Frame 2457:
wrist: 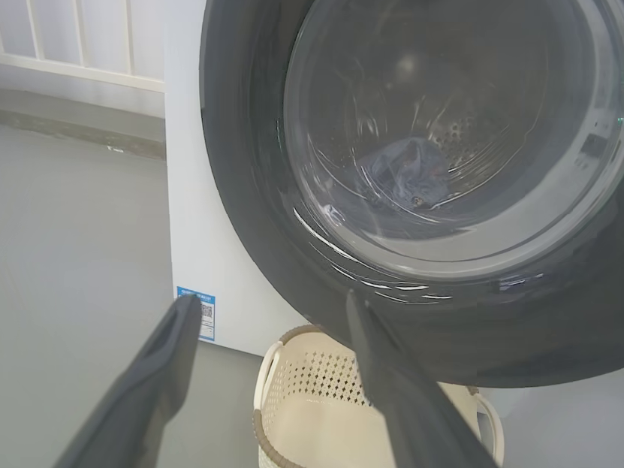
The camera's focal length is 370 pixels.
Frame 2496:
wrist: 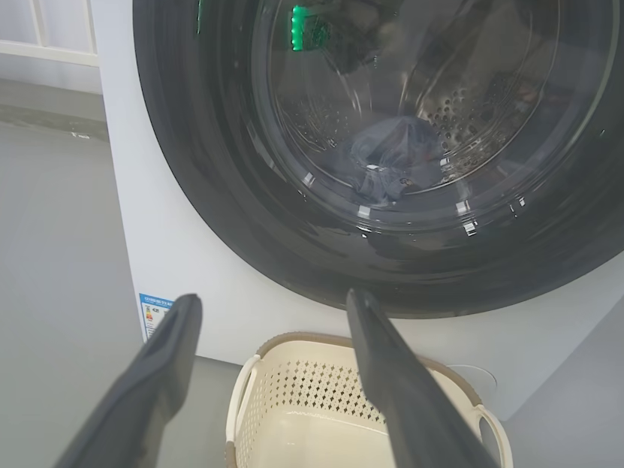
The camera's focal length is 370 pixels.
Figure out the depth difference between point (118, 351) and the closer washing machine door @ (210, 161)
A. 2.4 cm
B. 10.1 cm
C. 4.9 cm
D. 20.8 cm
D
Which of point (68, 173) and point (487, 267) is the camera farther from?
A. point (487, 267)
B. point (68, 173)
B
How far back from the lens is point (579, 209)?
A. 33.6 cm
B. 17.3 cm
A
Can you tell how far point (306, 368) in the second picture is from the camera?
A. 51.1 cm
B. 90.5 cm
A
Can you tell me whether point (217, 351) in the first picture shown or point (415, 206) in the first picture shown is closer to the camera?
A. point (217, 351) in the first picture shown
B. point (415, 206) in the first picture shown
B
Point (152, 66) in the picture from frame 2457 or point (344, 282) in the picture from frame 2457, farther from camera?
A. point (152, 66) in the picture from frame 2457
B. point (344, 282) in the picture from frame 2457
A
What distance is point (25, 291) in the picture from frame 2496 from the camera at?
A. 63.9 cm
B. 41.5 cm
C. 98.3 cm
A
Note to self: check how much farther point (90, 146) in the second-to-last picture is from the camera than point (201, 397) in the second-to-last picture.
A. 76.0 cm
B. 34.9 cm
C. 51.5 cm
A
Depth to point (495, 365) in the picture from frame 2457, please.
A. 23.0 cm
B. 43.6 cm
B
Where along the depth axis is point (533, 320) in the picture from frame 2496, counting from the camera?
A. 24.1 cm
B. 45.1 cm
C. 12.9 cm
B
